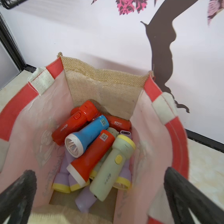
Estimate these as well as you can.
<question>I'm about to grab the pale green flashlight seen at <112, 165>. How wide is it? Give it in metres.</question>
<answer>0.037 metres.</answer>
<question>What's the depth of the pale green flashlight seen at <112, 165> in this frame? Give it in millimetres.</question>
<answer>258 millimetres.</answer>
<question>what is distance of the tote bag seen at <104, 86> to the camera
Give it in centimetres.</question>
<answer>26.6 centimetres.</answer>
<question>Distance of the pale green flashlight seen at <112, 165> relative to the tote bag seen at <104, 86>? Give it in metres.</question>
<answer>0.146 metres.</answer>
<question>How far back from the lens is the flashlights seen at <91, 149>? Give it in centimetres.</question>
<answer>28.6 centimetres.</answer>
